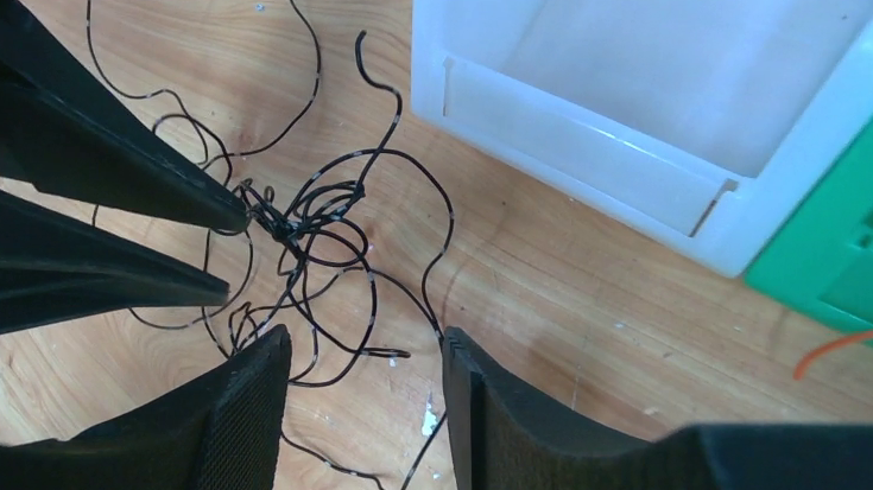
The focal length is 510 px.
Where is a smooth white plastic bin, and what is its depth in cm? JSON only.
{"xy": [677, 101], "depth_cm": 17.9}
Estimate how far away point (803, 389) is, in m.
0.15
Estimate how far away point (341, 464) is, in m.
0.22
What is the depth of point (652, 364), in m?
0.17
